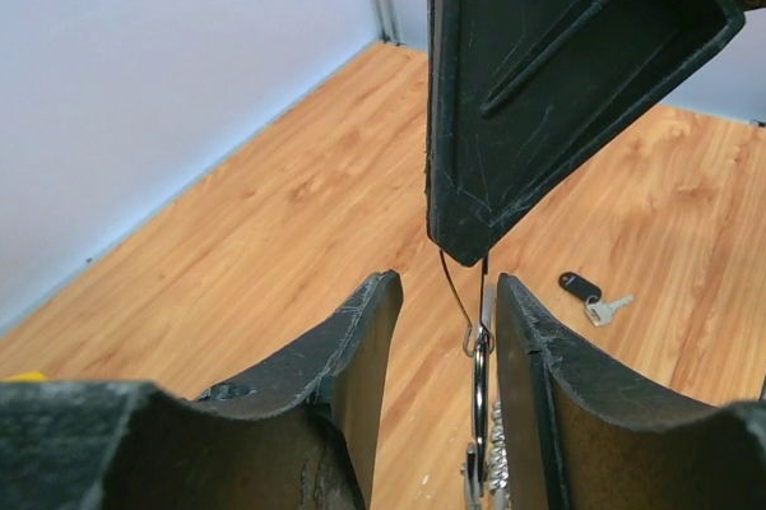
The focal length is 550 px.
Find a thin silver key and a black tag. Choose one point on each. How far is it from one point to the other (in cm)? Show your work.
Thin silver key: pixel (600, 311), depth ≈ 53.6 cm
Black tag: pixel (574, 284), depth ≈ 55.8 cm
Offset across the image ≈ 3.2 cm
Depth offset = 55.8 - 53.6 = 2.2 cm
Distance = √(offset across the image² + depth offset²) = √(3.2² + 2.2²) = 3.9 cm
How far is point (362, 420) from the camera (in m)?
0.092
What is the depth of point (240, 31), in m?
0.768
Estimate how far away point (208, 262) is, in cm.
64.5
